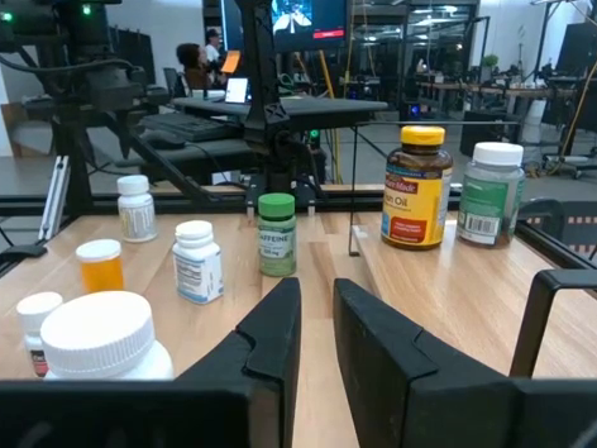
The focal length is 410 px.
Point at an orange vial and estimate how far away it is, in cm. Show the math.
Location: (100, 266)
Edges: (80, 267), (121, 263)
Size in pixels = √((121 − 80)² + (267 − 263)²) = 41 px
Actual size ≈ 4.1 cm
Distance from the camera = focal length × actual size ÷ size in pixels = 410 × 4.1 ÷ 41 = 41.0 cm
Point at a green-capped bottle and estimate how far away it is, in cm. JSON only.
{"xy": [275, 233], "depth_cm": 49.5}
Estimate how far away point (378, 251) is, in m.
0.473
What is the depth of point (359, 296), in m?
0.092
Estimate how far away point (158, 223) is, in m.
0.706
